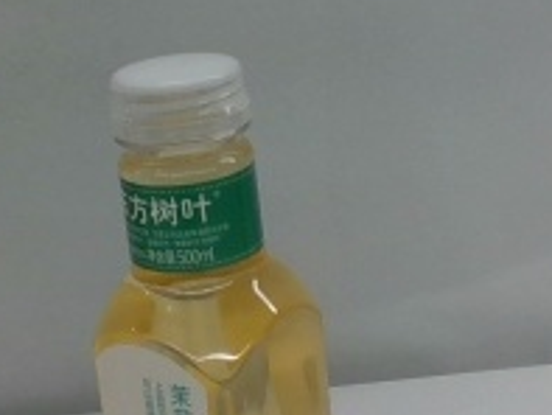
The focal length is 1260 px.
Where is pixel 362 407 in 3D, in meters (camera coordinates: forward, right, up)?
(0.587, 0.040, -0.092)

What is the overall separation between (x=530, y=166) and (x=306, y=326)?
26.1cm

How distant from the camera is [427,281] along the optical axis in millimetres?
623

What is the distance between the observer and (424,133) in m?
0.595

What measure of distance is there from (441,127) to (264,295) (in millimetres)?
250

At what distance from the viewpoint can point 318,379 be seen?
39.3 cm

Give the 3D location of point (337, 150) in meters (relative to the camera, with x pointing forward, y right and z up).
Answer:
(0.593, 0.029, 0.027)

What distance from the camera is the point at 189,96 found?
1.125 ft

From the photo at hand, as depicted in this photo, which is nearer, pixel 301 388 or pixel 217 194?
pixel 217 194

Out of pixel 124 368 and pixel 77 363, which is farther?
pixel 77 363

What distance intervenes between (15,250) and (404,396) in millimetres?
196

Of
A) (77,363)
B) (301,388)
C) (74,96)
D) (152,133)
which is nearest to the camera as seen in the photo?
(152,133)

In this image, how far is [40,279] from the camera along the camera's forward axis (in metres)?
0.605

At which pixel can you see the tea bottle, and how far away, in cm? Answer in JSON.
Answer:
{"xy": [205, 393], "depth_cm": 35.5}

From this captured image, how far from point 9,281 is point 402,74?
21.1cm

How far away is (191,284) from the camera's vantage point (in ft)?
1.172

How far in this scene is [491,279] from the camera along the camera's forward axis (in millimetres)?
628

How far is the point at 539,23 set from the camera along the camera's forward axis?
585mm
